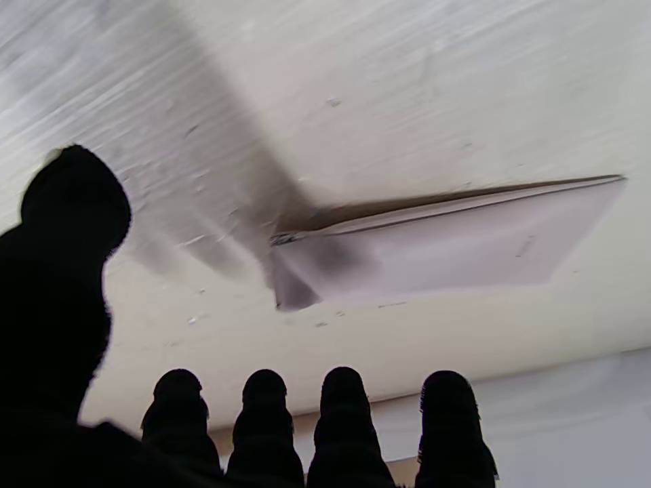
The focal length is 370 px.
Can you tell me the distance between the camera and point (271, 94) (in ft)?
0.484

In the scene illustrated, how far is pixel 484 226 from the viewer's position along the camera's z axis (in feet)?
0.700

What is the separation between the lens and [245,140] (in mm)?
162

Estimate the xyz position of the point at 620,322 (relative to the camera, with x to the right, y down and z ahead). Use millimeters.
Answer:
(258, 70, 356)

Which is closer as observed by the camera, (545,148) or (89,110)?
(89,110)

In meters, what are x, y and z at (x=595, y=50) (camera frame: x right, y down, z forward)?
(0.099, -0.071, 0.149)

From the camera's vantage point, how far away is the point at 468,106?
0.162 meters

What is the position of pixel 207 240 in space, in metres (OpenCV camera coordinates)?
(-0.069, -0.002, 0.211)

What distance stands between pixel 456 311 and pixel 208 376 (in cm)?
25.7

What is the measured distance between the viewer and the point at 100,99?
0.454 feet

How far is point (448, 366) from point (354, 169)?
1.022 feet

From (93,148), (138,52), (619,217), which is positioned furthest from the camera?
(619,217)

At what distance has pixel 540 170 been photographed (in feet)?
0.644

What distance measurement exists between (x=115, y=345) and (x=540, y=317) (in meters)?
0.368

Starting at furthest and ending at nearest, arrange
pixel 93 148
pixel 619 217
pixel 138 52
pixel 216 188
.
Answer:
pixel 619 217
pixel 216 188
pixel 93 148
pixel 138 52

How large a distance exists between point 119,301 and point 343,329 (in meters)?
0.181

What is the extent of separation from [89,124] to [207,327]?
194 mm

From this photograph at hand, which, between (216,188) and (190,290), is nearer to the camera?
(216,188)

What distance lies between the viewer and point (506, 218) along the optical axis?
213mm

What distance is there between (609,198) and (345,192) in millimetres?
142

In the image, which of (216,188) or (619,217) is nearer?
(216,188)

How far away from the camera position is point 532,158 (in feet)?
0.623

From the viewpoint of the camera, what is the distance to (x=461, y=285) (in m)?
0.260
